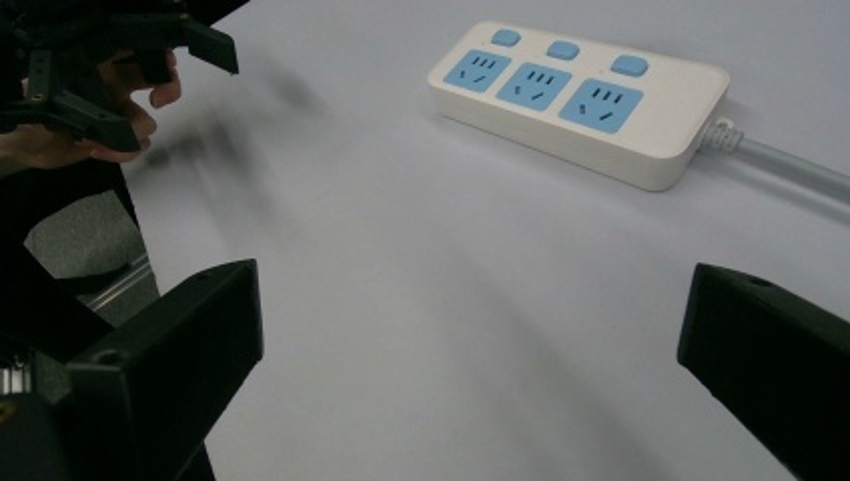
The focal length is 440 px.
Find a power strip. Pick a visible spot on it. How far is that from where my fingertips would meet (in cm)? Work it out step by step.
Where the fingertips would meet: pixel (458, 265), depth: about 11.2 cm
Power strip: pixel (580, 97), depth: about 24.3 cm
Ahead = object depth - fingertip depth = 24.3 - 11.2 = 13.1 cm
Right of the fingertips: about 7.9 cm
Down from the fingertips: about -8.7 cm
Total distance = sqrt(ahead^2 + right^2 + down^2) = sqrt(13.1^2 + 7.9^2 + (-8.7)^2) = 17.6 cm
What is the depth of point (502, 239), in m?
0.246
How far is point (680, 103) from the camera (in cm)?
22.2
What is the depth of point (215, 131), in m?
0.385
